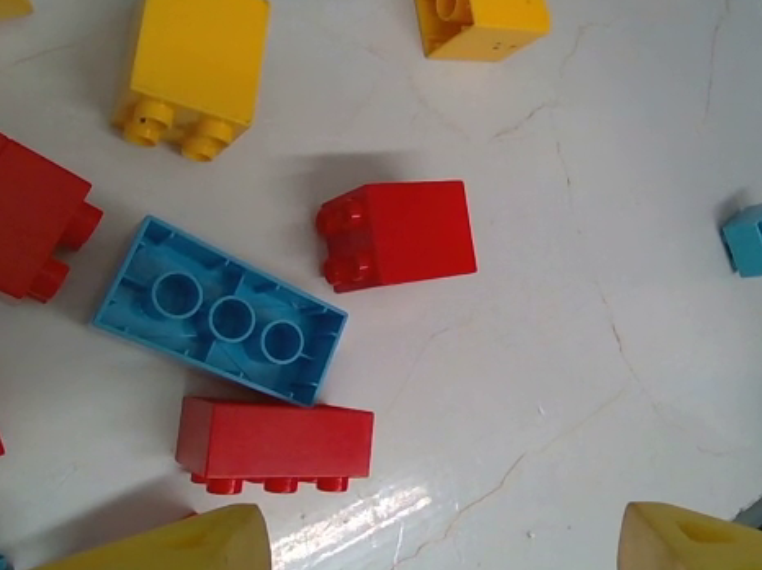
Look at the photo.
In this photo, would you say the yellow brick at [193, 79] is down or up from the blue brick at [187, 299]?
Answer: up
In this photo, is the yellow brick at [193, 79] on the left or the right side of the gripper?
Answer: left
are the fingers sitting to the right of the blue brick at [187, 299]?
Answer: yes
